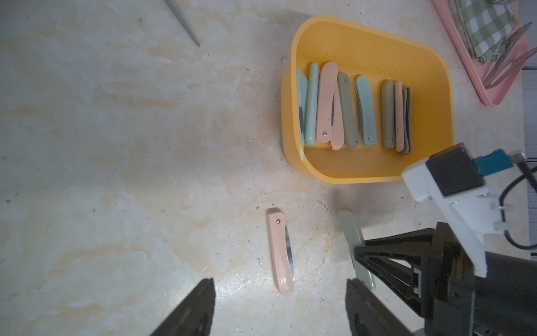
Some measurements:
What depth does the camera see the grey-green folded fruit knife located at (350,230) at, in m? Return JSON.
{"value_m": 0.239}
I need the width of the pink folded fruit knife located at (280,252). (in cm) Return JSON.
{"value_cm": 2.7}
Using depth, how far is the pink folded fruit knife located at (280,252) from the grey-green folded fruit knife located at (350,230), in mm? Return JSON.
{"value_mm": 93}
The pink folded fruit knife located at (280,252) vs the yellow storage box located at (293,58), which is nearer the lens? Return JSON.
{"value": "yellow storage box"}
